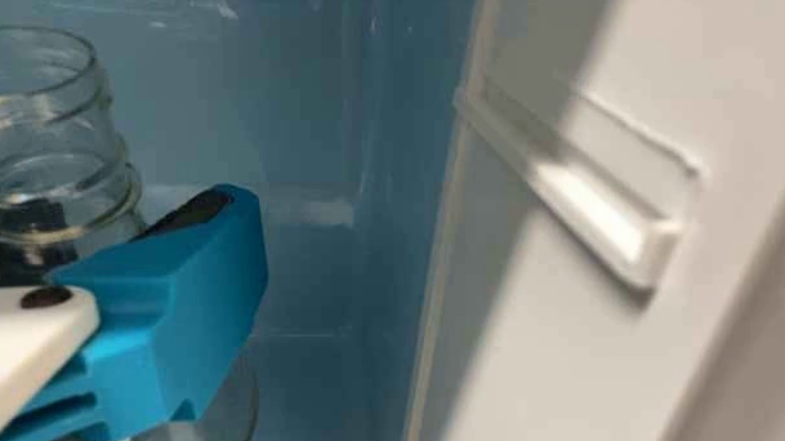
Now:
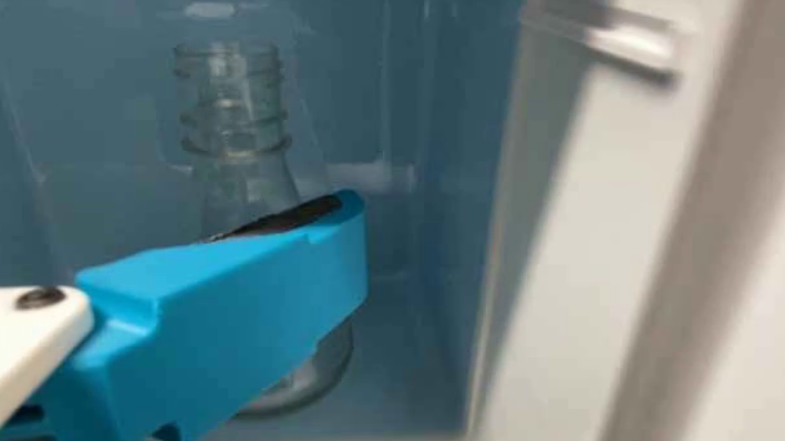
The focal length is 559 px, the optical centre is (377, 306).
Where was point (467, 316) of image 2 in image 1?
[395, 417]
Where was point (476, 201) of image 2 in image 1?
[407, 290]
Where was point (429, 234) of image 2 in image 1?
[366, 296]
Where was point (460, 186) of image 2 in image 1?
[394, 262]
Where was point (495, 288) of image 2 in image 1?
[422, 407]
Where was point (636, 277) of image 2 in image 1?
out of view
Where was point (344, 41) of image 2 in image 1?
[273, 75]
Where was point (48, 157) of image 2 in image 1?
out of view
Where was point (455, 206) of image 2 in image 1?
[389, 282]
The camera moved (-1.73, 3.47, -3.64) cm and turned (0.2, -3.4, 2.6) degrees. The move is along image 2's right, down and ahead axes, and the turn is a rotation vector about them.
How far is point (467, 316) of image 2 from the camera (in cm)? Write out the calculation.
Same point in image 1: (395, 417)
Lens distortion: small
Corrected for the turn = (395, 417) rotated by (-0.2, 3.4, -2.6) degrees = (433, 418)
Shift in y = 418 − 316 = 102 px
Pixels from centre = 418 − 306 = 112 px
Depth = (focal length × move down − pixels from centre × move ahead) ÷ shift = (559 × 3.47 − 112 × (-3.64)) ÷ 102 = (1939.73 − (-407.68)) ÷ 102 = 2347.41 ÷ 102 = 23.0 cm
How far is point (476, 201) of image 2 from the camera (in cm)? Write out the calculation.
Same point in image 1: (407, 290)
Lens distortion: small
Corrected for the turn = (407, 290) rotated by (-0.2, 3.4, -2.6) degrees = (440, 290)
Shift in y = 290 − 201 = 89 px
Pixels from centre = 290 − 306 = -16 px
Depth = (focal length × move down − pixels from centre × move ahead) ÷ shift = (559 × 3.47 − (-16) × (-3.64)) ÷ 89 = (1939.73 − 58.24) ÷ 89 = 1881.49 ÷ 89 = 21.1 cm
